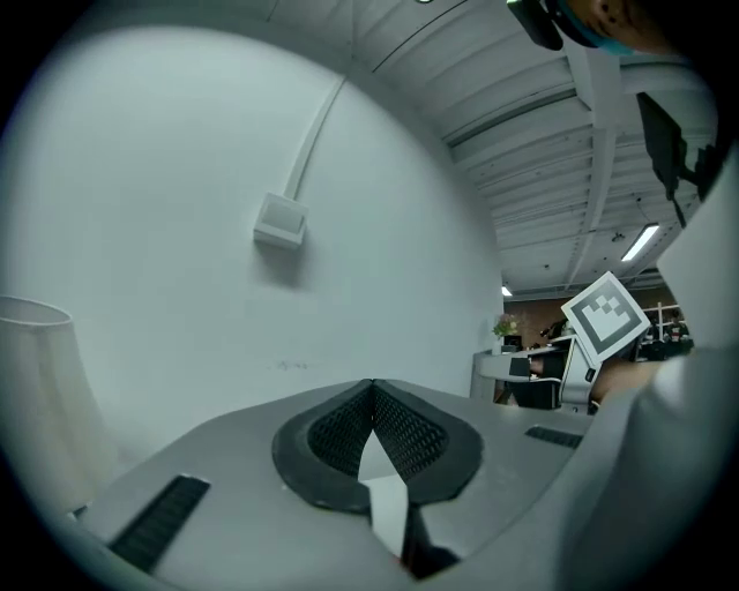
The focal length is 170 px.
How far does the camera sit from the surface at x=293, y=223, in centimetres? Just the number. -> 29.4
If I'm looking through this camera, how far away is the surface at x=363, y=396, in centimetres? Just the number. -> 9.4
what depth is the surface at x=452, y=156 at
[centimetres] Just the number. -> 112.6
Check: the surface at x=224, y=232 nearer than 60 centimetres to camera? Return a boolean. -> True
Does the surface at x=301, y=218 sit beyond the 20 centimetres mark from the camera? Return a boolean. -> True
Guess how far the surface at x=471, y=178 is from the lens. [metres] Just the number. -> 1.447
